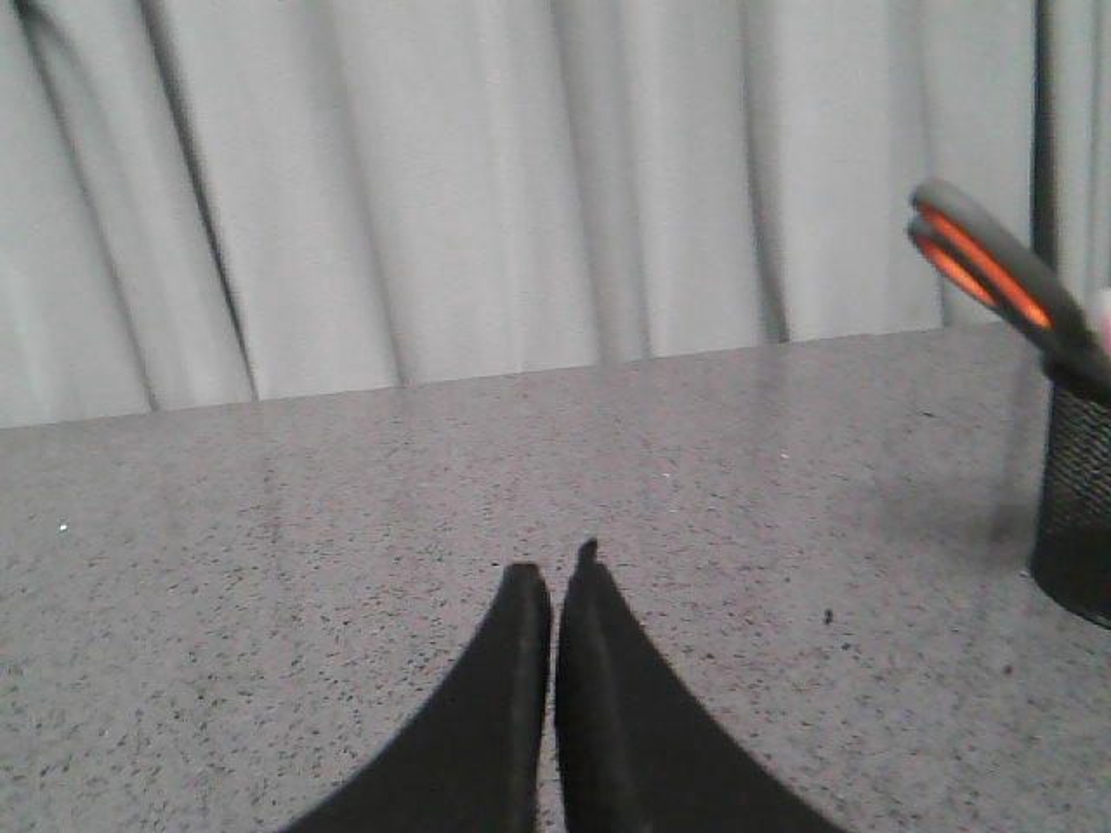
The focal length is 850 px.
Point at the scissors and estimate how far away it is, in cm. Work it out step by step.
Pixel: (950, 229)
Opposite edges: (997, 311), (1042, 263)
Size in pixels = sqrt((1042 - 997)^2 + (311 - 263)^2) = 66 px
Physical size: about 2.4 cm
Depth = focal length * physical size / size in pixels = 850 * 2.4 / 66 = 30.9 cm
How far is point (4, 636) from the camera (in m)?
0.379
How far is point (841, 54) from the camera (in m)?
0.617
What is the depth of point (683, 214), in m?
0.645
